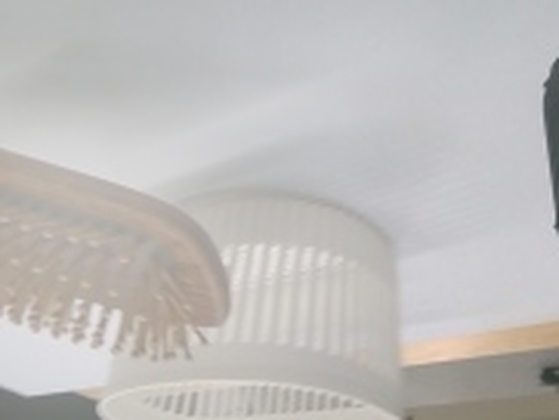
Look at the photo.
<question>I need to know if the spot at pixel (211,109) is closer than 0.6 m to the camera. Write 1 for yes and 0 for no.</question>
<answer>1</answer>
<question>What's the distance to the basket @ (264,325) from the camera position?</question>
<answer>0.294 m.</answer>
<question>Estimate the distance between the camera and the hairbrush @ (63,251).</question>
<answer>0.214 m.</answer>
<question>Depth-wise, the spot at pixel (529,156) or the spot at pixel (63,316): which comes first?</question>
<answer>The spot at pixel (63,316).</answer>
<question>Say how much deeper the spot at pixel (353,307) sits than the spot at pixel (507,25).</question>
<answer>0.077 m.</answer>
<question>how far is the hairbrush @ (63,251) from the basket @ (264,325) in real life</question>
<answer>0.108 m.</answer>
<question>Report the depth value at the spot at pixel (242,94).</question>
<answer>0.280 m.</answer>
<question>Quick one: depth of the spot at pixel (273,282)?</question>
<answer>0.307 m.</answer>
